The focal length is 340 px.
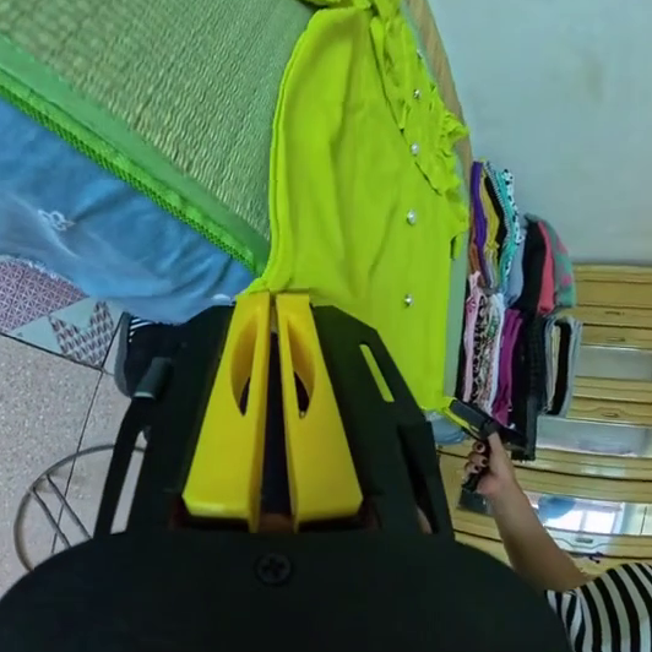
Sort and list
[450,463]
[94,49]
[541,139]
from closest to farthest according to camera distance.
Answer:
[94,49]
[541,139]
[450,463]

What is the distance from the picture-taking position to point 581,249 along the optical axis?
1655 mm

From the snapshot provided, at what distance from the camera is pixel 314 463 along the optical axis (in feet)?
0.230

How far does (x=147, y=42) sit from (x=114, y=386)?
2.685 feet

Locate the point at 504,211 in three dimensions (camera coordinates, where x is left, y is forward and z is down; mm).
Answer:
(-662, 1146, -403)

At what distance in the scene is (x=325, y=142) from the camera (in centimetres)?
29.1

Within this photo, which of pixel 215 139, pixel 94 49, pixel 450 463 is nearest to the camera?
pixel 94 49

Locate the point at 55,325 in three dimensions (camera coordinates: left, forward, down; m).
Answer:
(0.591, 0.612, 0.005)

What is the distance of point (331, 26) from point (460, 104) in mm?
1049

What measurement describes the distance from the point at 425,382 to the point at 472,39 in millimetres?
1057

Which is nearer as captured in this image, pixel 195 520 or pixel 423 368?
pixel 195 520

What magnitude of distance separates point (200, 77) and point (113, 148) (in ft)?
0.282

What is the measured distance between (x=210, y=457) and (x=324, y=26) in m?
0.385

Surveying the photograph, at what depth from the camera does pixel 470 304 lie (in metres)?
1.119

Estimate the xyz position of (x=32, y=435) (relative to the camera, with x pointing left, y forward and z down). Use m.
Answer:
(0.645, 0.571, 0.260)

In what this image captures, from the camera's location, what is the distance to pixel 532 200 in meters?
1.445

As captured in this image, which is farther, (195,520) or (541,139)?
(541,139)

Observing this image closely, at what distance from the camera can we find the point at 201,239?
206 mm

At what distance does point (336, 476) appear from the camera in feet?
0.225

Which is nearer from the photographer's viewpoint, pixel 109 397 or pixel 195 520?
pixel 195 520

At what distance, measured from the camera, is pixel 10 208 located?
15.3 centimetres

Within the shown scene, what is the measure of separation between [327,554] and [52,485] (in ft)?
2.859

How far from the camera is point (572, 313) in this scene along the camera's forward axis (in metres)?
1.671
